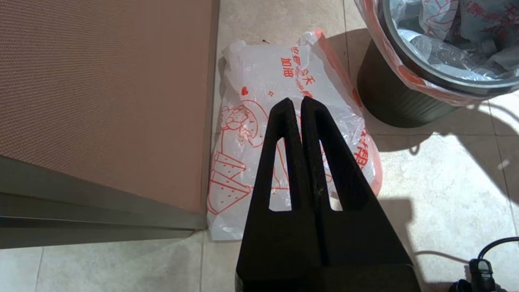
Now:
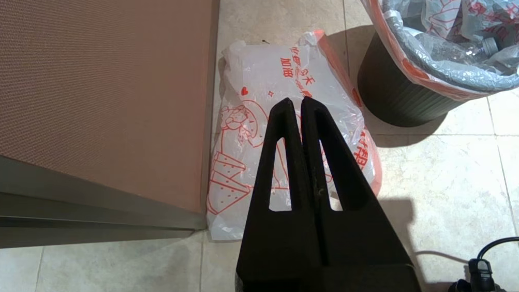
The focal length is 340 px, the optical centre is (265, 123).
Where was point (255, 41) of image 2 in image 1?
[255, 41]
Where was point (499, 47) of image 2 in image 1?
[499, 48]
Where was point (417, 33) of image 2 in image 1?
[415, 35]
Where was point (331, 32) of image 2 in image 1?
[332, 32]
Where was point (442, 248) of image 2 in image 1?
[442, 248]
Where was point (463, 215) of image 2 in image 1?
[463, 215]
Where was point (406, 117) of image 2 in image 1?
[407, 118]
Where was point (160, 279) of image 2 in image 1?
[160, 280]
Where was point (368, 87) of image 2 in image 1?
[368, 88]
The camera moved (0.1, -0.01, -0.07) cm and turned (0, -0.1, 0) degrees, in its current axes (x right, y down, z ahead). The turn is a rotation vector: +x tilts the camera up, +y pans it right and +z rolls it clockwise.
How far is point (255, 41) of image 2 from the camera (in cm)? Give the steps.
Same point in image 1: (255, 41)
Lens distortion: small
Without the rotation = (255, 41) rotated by (0, 0.1, 0) degrees = (256, 41)
Shift in x = 256 - 255 = 1 px, too small to triangulate
Depth by eye ≈ 80.8 cm
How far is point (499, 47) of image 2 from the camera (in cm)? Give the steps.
Same point in image 1: (499, 48)
Lens distortion: small
Without the rotation = (499, 48) rotated by (0, 0.1, 0) degrees = (500, 48)
Shift in x = 500 - 499 = 1 px, too small to triangulate
Depth by eye ≈ 57.2 cm
